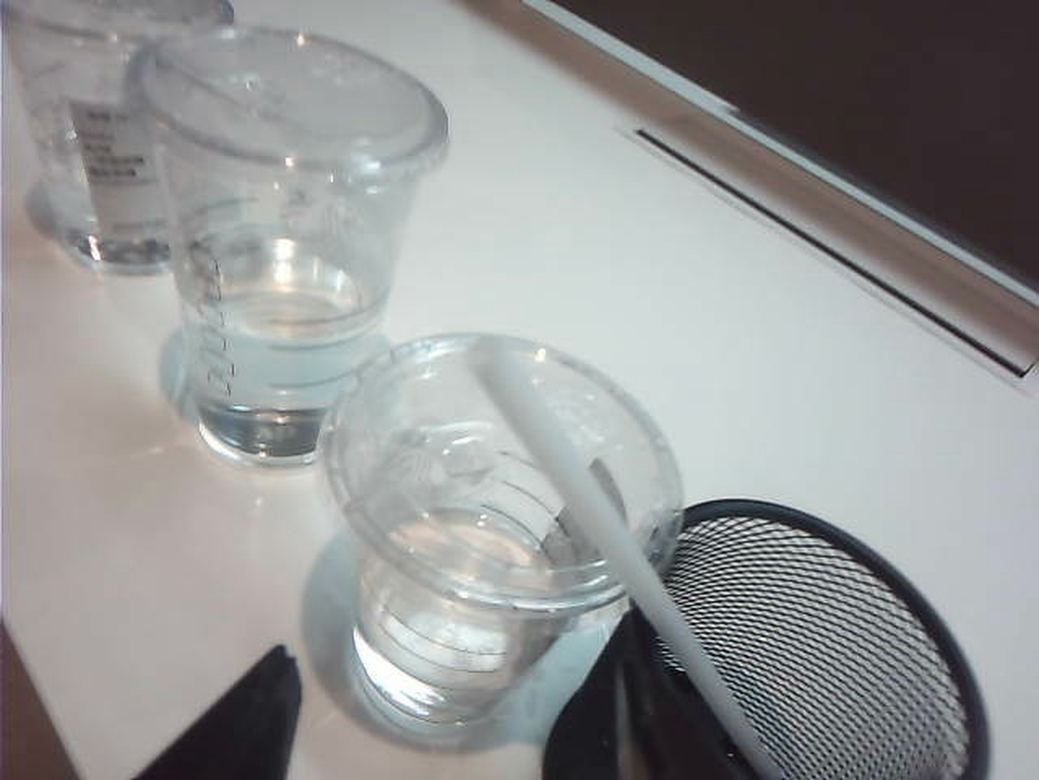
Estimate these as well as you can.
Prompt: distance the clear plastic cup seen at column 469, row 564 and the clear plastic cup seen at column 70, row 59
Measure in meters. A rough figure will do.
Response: Around 0.26 meters

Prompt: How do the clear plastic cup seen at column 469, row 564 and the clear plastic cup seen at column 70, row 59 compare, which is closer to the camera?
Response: The clear plastic cup seen at column 469, row 564

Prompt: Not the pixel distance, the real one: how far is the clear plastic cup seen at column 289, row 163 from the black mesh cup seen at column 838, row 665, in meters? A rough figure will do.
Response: Around 0.21 meters

